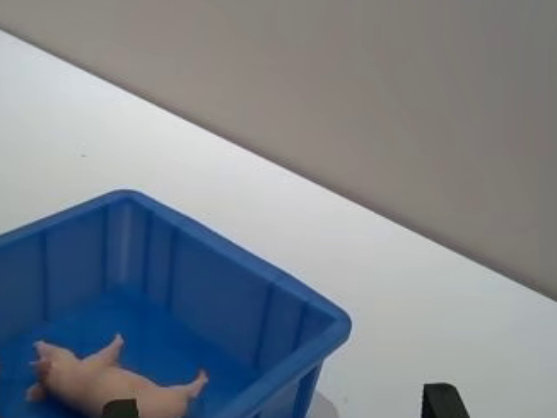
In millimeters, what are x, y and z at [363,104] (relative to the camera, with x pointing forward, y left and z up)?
(610, -76, 93)

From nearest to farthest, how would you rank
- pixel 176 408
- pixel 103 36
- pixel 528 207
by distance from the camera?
pixel 176 408 < pixel 528 207 < pixel 103 36

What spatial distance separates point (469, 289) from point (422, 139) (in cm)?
14.6

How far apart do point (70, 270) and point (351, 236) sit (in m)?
0.24

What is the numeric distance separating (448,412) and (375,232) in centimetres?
40.4

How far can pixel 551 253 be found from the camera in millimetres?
567

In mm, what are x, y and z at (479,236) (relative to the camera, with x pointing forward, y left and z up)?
(594, -177, -24)

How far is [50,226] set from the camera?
37.1cm

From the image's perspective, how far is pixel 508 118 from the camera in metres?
0.55

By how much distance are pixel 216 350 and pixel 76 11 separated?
1.556 feet

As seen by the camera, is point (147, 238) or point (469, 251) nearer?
point (147, 238)

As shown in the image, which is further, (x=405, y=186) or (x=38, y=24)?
(x=38, y=24)

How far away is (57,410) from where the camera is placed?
1.128 feet

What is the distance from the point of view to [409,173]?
608mm

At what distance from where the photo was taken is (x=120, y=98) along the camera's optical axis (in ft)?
2.26

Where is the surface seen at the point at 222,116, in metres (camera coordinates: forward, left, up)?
(0.670, 0.055, 0.091)

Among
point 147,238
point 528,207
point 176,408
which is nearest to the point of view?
point 176,408

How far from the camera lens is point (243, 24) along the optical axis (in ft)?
2.06

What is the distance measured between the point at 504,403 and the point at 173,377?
0.21 m

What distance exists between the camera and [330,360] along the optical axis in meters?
0.42

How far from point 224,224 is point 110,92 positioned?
244 millimetres

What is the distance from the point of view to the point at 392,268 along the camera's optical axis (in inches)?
20.61
